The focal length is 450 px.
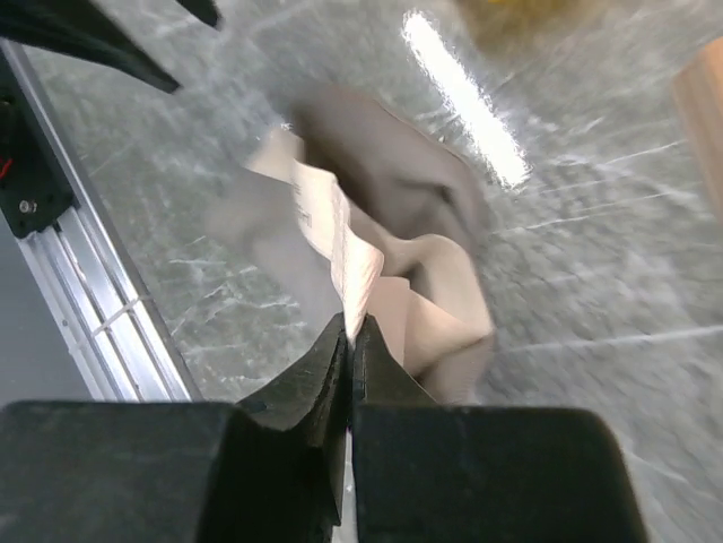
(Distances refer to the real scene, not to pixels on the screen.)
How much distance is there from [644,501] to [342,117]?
30.2 cm

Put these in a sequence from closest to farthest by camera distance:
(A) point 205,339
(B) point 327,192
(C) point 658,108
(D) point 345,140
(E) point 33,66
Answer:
(B) point 327,192, (C) point 658,108, (D) point 345,140, (A) point 205,339, (E) point 33,66

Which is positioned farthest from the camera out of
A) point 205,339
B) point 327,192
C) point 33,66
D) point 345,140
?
point 33,66

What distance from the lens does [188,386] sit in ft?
1.144

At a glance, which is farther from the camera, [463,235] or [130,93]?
[130,93]

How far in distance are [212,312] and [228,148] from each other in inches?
4.90

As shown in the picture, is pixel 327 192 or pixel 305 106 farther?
pixel 305 106

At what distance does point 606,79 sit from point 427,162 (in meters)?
0.112

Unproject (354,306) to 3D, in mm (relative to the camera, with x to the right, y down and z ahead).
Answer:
(-5, 11, 131)

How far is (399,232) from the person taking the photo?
0.287 metres

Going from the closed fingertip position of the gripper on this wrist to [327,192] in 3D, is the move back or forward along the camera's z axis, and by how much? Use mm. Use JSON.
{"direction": "forward", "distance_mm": 29}

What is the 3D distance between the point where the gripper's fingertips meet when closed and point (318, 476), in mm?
89

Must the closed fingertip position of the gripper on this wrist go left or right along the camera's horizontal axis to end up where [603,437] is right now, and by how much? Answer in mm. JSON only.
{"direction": "right", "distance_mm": 23}

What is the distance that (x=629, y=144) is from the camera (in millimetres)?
253

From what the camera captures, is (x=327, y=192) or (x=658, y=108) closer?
(x=327, y=192)

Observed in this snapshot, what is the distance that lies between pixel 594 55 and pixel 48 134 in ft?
1.408

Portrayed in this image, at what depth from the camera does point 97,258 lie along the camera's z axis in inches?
14.62

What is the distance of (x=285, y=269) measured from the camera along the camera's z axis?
0.320 m

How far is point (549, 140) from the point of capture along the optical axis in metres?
0.266

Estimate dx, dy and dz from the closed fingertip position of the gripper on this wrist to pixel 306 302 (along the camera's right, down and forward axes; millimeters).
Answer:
(-40, 5, 167)

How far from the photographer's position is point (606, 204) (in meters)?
0.258

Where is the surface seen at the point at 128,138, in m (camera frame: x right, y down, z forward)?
(-0.197, -0.106, 0.359)

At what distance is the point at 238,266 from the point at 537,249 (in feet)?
0.686

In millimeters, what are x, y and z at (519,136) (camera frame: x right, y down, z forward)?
(91, -81, 271)

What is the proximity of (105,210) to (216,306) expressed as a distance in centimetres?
13.2

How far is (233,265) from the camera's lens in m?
0.333

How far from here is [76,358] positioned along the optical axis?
1.251 feet
